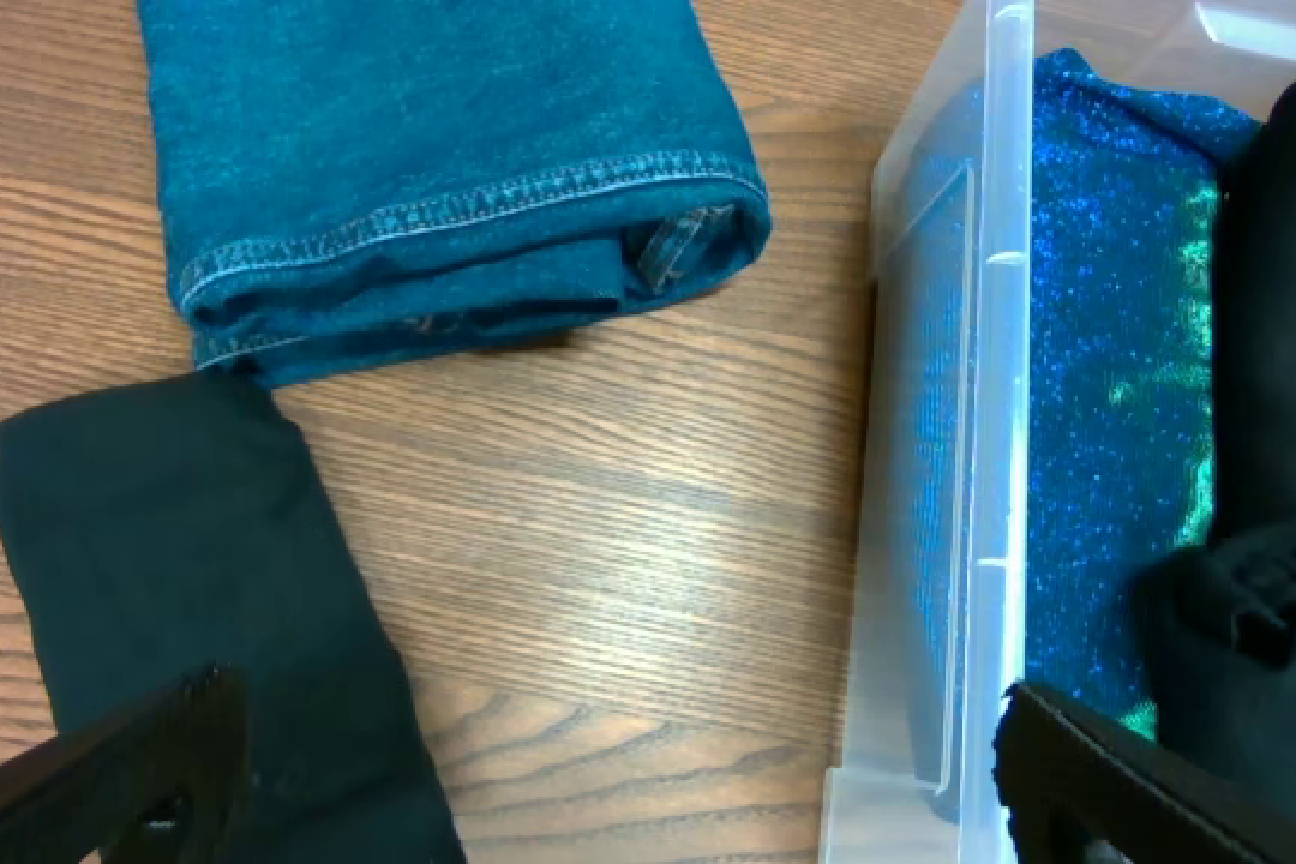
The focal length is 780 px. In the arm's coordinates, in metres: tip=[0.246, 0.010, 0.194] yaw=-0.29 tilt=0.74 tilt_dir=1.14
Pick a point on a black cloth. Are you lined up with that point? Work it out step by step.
Black cloth: at (171, 536)
Spot straight below the gripper: (550, 670)
Offset right in the picture ~ -0.126 m
Offset up in the picture ~ 0.043 m
Picture right, in the arm's axes = (cos(yaw), sin(yaw)) = (cos(-0.29), sin(-0.29)) = (0.958, -0.286)
Picture up, in the arm's axes = (-sin(yaw), cos(yaw)) = (0.286, 0.958)
Move = offset right * picture right + offset up * picture up = -0.126 * (0.958, -0.286) + 0.043 * (0.286, 0.958) = (-0.108, 0.077) m
Target = tip + move = (0.246, 0.010) + (-0.108, 0.077) = (0.138, 0.087) m
Distance to move = sqrt((-0.108)**2 + 0.077**2) = 0.133 m
Lined up (within 0.02 m)? 0.133 >= 0.02, so no
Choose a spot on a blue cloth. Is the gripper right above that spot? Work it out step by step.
Blue cloth: at (459, 178)
Spot straight below the gripper: (550, 670)
Offset right in the picture ~ -0.038 m
Offset up in the picture ~ 0.158 m
Picture right, in the arm's axes = (cos(yaw), sin(yaw)) = (cos(-0.29), sin(-0.29)) = (0.958, -0.286)
Picture up, in the arm's axes = (-sin(yaw), cos(yaw)) = (0.286, 0.958)
Move = offset right * picture right + offset up * picture up = -0.038 * (0.958, -0.286) + 0.158 * (0.286, 0.958) = (0.009, 0.162) m
Target = tip + move = (0.246, 0.010) + (0.009, 0.162) = (0.255, 0.172) m
Distance to move = sqrt(0.009**2 + 0.162**2) = 0.162 m
Lined up (within 0.02 m)? 0.162 >= 0.02, so no
